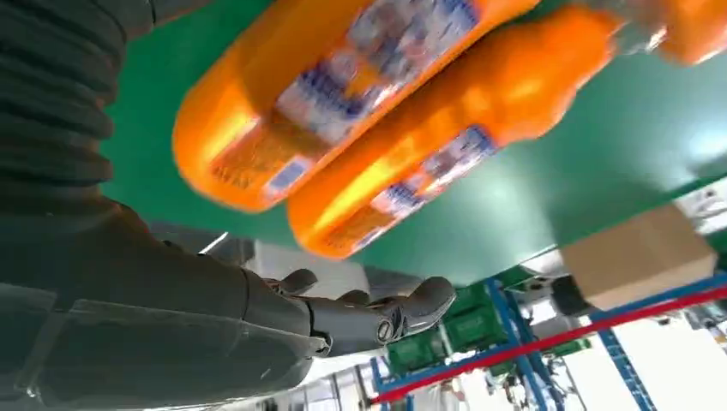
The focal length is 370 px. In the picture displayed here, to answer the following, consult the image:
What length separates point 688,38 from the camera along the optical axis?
0.667 feet

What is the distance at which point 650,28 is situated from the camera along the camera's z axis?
0.681 feet

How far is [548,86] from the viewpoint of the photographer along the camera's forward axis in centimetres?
21.9

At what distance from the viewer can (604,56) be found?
0.712 ft

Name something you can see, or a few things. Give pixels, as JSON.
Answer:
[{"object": "orange bottles", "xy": [360, 95]}]

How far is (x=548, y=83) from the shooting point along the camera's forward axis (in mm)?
218

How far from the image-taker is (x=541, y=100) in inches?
8.78
